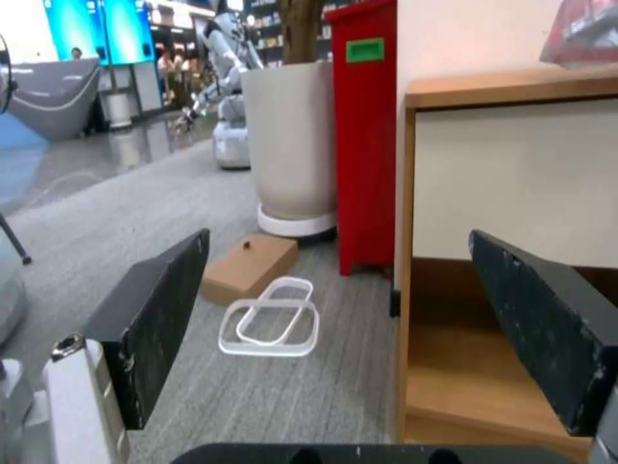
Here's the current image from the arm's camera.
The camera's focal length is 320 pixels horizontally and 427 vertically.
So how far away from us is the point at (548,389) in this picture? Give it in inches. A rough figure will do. About 3 in
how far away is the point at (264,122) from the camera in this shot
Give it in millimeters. About 1031 mm
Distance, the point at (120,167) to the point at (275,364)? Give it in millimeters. About 2708 mm
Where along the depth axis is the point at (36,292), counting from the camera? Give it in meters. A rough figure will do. About 1.13 m
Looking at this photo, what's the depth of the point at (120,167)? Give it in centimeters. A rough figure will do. About 281 cm
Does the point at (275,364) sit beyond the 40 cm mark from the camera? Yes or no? Yes
